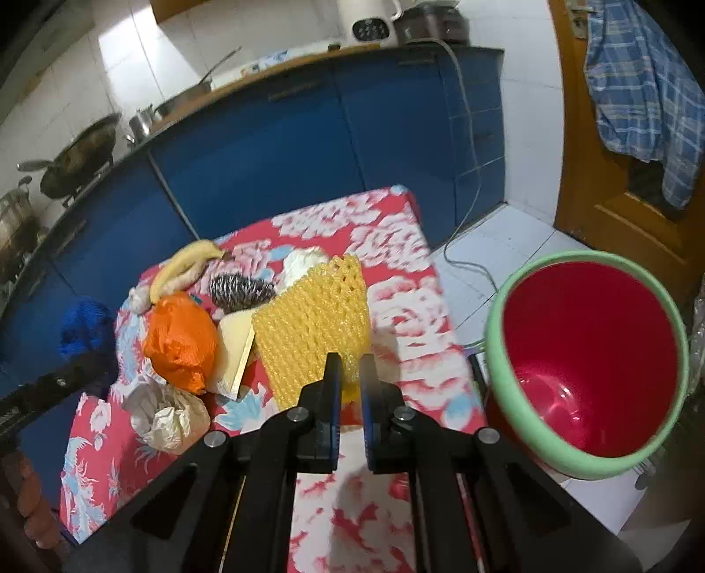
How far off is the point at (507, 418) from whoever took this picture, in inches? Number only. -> 6.2
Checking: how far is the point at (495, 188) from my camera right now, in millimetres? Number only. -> 1065
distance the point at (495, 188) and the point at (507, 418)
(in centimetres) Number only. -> 120.8
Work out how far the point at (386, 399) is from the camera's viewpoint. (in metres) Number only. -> 0.088
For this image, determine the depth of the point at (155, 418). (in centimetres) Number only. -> 15.2
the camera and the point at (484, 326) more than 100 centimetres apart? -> no
